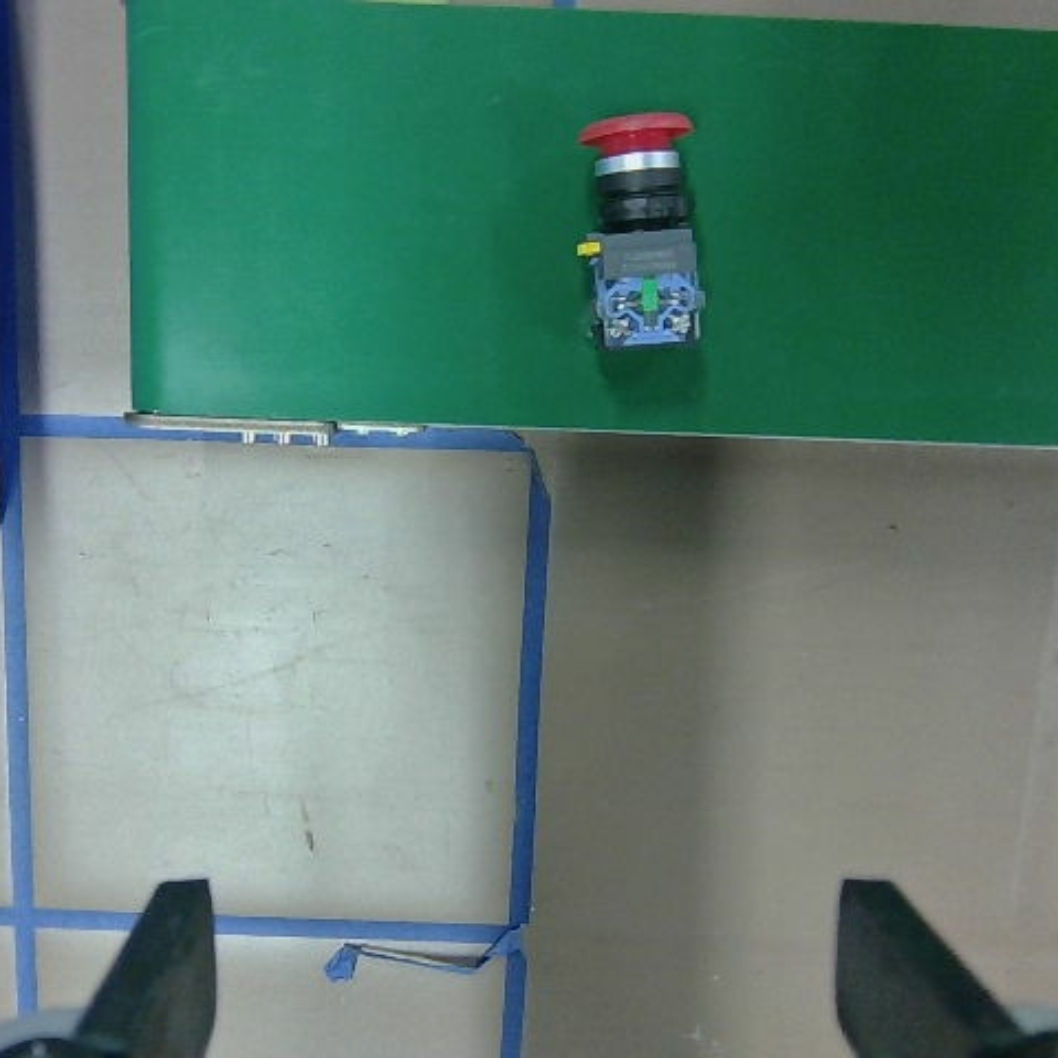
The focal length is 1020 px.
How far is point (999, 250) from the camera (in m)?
0.378
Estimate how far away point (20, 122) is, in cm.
43.6
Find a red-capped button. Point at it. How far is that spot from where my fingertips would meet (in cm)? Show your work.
Where the fingertips would meet: at (534, 899), depth: about 16.0 cm
Red-capped button: at (622, 133), depth: about 35.7 cm
Forward = object depth - fingertip depth = 35.7 - 16.0 = 19.7 cm
Right of the fingertips: about 4.6 cm
Down from the fingertips: about -19.7 cm
Distance = sqrt(forward^2 + right^2 + down^2) = sqrt(19.7^2 + 4.6^2 + (-19.7)^2) = 28.2 cm
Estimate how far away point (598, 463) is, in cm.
45.9
